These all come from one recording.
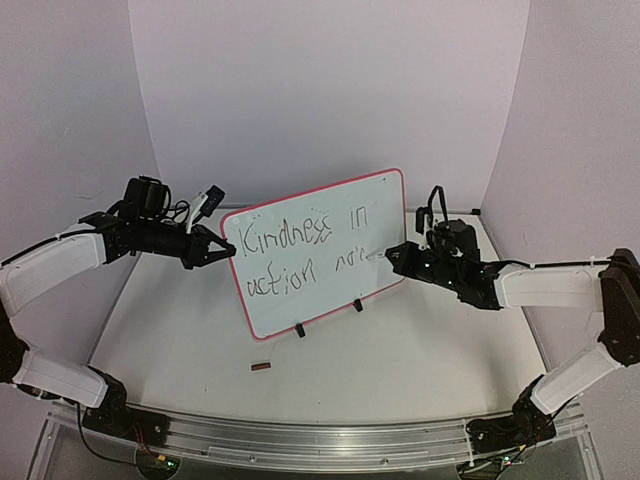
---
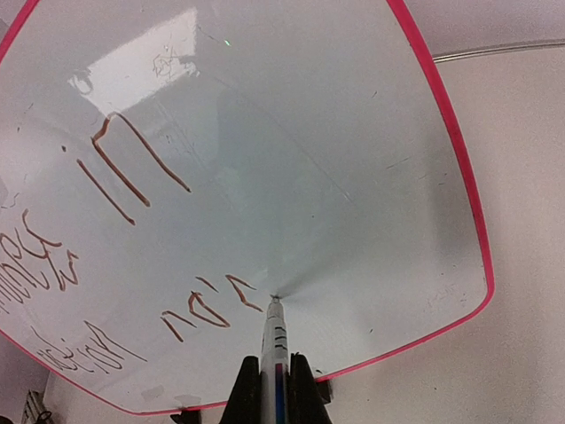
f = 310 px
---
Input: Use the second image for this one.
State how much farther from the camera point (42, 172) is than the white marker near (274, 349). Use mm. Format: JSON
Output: {"result_mm": 21}
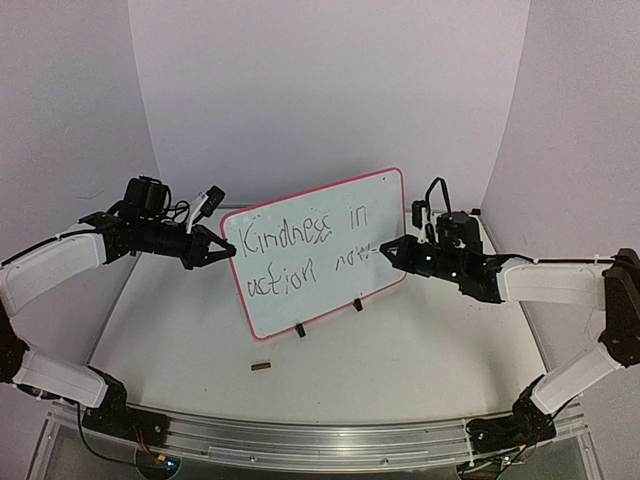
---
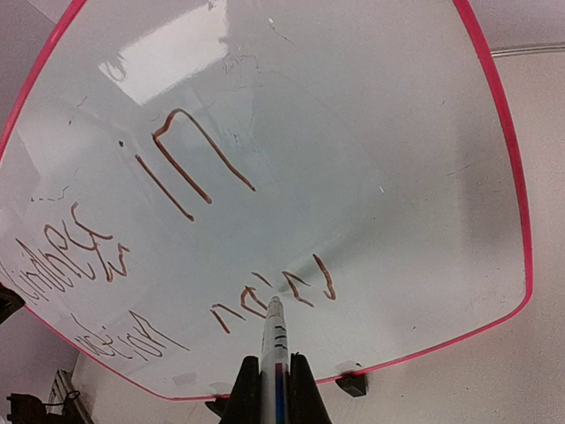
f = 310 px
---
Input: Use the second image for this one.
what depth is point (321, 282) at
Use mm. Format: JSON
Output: {"result_mm": 159}
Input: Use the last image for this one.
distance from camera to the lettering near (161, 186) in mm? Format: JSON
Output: {"result_mm": 135}
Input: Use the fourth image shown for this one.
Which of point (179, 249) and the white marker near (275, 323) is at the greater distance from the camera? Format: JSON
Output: {"result": "point (179, 249)"}
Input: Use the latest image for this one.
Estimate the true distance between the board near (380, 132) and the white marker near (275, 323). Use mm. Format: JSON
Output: {"result_mm": 91}
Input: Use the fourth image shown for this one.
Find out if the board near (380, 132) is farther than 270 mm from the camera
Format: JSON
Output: {"result": false}
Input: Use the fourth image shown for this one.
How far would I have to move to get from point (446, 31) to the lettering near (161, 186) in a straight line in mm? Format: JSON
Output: {"result_mm": 136}
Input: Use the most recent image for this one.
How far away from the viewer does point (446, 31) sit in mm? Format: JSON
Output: {"result_mm": 86}
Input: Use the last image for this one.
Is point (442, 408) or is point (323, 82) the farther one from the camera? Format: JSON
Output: {"result": "point (442, 408)"}
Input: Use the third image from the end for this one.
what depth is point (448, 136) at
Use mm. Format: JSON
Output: {"result_mm": 114}
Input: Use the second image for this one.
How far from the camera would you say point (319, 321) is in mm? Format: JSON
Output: {"result_mm": 179}
